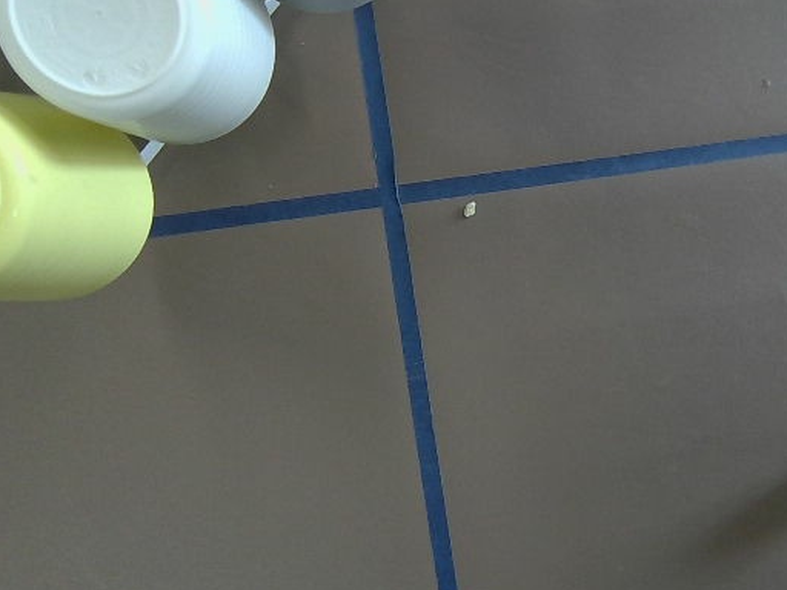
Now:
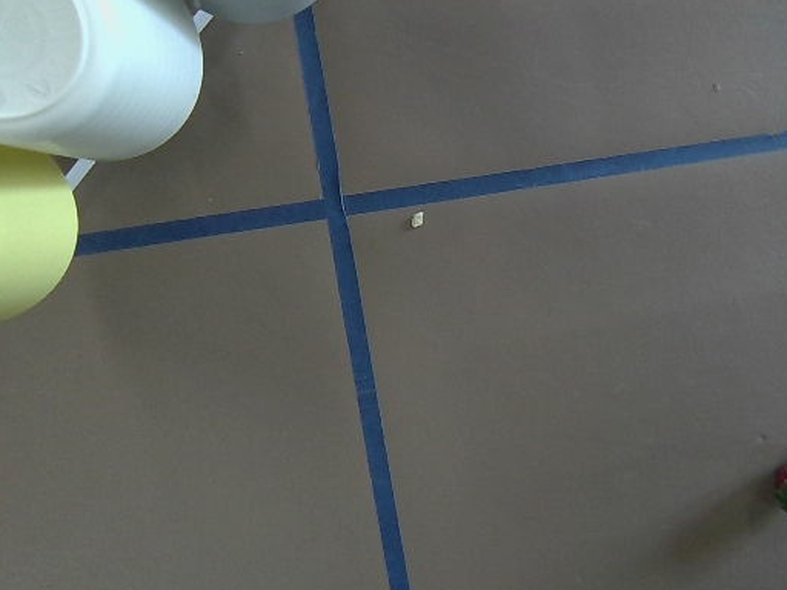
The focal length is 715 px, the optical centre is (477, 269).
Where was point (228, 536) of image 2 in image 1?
[280, 516]
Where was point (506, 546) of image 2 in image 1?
[550, 533]
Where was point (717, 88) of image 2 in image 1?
[767, 84]
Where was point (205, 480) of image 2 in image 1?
[259, 459]
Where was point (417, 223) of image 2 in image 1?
[469, 213]
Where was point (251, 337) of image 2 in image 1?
[306, 321]
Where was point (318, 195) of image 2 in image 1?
[374, 184]
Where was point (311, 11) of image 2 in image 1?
[371, 4]
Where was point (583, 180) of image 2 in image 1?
[633, 173]
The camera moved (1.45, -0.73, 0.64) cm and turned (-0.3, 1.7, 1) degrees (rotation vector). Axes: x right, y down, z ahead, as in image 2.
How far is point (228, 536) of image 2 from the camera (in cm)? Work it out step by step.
Match in image 1: (280, 516)
Lens distortion: small
Without the rotation = (280, 516) rotated by (0.3, -1.7, -1) degrees = (262, 518)
Disparity in x = 262 - 228 = 34 px
Pixels from centre = 262 - 477 = -215 px
Depth = (focal length * move right - pixels from centre * move ahead) / disparity = (715 * 1.45 - (-215) * 0.64) / 34 = (1036.75 - (-137.6)) / 34 = 1174.35 / 34 = 34.5 cm
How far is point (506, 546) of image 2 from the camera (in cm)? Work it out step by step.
Match in image 1: (550, 533)
Lens distortion: small
Without the rotation = (550, 533) rotated by (0.3, -1.7, -1) degrees = (533, 527)
Disparity in x = 533 - 506 = 27 px
Pixels from centre = 533 - 477 = 56 px
Depth = (focal length * move right - pixels from centre * move ahead) / disparity = (715 * 1.45 - 56 * 0.64) / 27 = (1036.75 - 35.84) / 27 = 1000.91 / 27 = 37.1 cm
